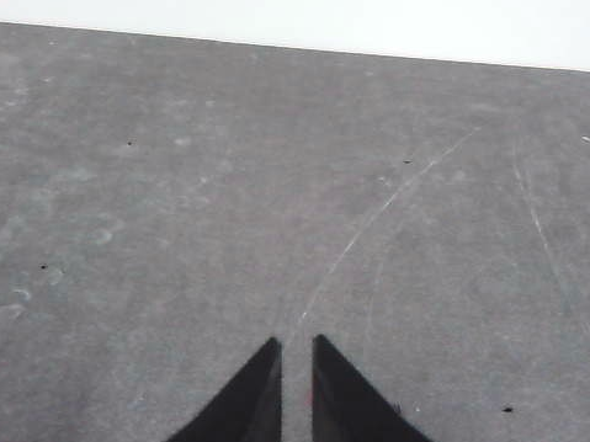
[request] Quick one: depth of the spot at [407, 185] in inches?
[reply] about 17.1 inches
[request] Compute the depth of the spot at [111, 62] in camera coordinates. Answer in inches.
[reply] about 23.1 inches
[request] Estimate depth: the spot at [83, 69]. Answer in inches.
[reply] about 22.1 inches
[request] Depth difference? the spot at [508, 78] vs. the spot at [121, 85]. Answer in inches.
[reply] about 5.7 inches
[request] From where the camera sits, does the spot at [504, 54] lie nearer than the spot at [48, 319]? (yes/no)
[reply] no
